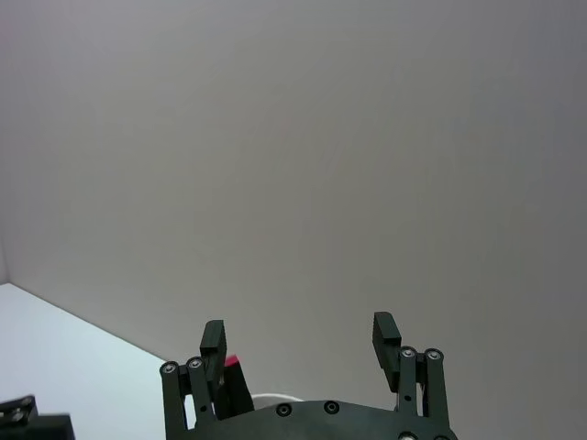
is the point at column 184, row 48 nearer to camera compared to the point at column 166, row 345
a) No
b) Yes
b)
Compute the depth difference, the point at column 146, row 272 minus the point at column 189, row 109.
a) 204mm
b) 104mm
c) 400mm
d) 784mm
b)
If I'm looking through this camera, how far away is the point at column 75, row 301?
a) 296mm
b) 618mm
b)
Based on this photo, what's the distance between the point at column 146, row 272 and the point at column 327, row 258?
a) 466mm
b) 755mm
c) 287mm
c)
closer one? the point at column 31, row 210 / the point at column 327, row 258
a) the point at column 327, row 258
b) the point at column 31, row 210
a)
